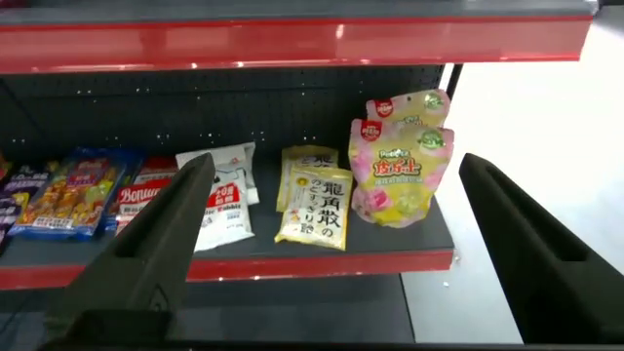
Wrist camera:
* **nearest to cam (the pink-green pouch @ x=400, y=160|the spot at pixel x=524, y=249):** The spot at pixel x=524, y=249.
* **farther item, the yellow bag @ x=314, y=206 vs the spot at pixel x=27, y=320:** The spot at pixel x=27, y=320.
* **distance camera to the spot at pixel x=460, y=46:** 29.8 cm.
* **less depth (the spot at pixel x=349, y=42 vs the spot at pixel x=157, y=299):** The spot at pixel x=157, y=299.
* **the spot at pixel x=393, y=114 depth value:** 59.7 cm.
